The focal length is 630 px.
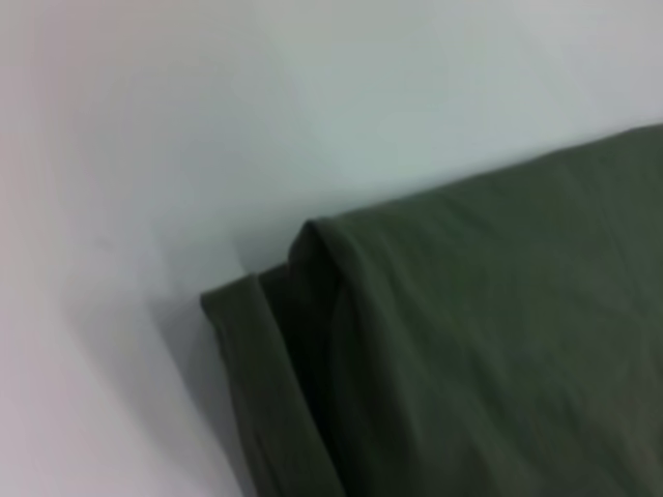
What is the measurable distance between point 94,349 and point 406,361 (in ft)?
0.312

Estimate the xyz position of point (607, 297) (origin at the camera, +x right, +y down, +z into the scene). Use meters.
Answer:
(0.135, 0.022, 0.306)

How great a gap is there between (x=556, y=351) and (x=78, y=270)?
0.618 ft

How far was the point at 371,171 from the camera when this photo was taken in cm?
28.2

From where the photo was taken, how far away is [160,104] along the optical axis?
23.8 centimetres

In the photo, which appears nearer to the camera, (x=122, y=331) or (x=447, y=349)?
(x=122, y=331)

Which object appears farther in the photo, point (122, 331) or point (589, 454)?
point (589, 454)

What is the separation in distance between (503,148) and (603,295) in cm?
9.5

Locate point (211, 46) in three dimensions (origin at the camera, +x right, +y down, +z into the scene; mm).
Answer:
(-47, -86, 265)

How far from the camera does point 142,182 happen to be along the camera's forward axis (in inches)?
8.64

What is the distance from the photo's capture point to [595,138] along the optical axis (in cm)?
40.4

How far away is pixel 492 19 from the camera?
40.1 centimetres

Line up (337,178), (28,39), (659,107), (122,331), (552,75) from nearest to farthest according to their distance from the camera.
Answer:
(122,331) → (28,39) → (337,178) → (552,75) → (659,107)

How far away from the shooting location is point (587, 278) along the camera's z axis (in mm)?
304

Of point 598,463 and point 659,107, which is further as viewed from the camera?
point 659,107

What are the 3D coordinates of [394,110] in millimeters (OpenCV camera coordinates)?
(34, -70, 310)

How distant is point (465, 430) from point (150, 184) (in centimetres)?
13.6

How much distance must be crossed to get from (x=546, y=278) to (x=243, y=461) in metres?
0.161

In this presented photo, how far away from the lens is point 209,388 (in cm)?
20.0

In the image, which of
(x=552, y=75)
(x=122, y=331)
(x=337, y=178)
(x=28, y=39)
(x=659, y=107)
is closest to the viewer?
(x=122, y=331)

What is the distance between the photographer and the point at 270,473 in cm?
19.4

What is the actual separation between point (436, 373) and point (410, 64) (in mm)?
186

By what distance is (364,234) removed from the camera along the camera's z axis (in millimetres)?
214
